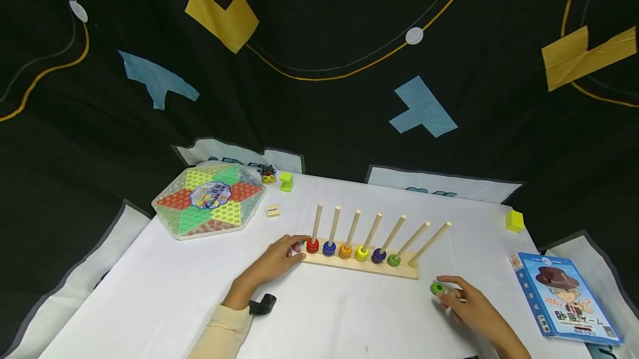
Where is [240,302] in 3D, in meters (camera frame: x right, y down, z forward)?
(-0.151, 0.245, 0.429)

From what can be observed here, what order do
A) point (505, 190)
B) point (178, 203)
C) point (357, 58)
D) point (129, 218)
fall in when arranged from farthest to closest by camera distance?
point (505, 190)
point (178, 203)
point (129, 218)
point (357, 58)

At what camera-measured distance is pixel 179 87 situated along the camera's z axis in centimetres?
53.1

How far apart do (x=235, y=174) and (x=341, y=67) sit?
1.511 ft

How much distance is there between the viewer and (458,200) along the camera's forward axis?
74.0 centimetres

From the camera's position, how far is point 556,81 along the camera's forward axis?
0.43 meters

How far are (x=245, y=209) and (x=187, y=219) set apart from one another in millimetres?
140

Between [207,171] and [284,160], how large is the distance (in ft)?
0.76

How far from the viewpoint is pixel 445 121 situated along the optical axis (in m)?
0.52

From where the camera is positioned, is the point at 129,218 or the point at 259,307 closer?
the point at 259,307

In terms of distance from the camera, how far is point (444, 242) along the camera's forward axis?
2.090 ft

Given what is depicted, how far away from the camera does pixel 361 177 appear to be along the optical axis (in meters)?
0.73

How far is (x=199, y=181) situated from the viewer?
690 mm

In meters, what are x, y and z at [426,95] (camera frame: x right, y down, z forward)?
(0.197, -0.183, 0.475)

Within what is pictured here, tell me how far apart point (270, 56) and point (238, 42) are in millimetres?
71

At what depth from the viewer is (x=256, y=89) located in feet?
1.81

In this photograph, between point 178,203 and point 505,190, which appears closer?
point 178,203

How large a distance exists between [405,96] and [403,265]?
0.42 m

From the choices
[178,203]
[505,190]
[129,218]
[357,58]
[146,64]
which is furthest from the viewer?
[505,190]

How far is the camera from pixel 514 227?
66.1cm

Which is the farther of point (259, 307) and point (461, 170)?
point (461, 170)

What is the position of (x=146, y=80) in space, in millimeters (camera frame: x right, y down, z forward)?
(-359, -221, 485)

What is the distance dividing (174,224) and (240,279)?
0.865 feet
